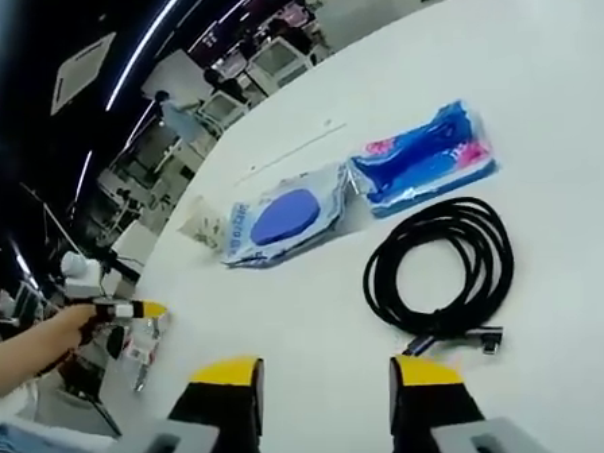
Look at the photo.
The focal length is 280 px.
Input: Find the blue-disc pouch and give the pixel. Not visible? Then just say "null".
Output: (286, 219)
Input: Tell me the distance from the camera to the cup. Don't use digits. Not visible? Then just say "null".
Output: Forty-two centimetres.
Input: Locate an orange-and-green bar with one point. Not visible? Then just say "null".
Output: null
